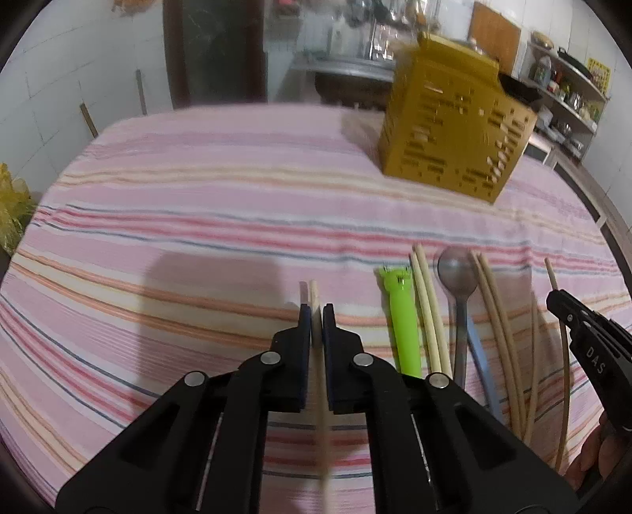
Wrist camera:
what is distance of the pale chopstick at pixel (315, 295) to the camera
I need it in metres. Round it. Approximately 0.14 metres
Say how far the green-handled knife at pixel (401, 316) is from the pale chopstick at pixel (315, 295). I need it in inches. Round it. Approximately 2 inches
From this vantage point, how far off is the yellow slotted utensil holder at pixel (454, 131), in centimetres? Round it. Approximately 19 centimetres
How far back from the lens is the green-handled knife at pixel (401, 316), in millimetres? Approximately 136 millimetres
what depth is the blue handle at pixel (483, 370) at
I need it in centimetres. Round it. Approximately 12 centimetres
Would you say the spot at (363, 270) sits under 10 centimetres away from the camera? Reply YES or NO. NO
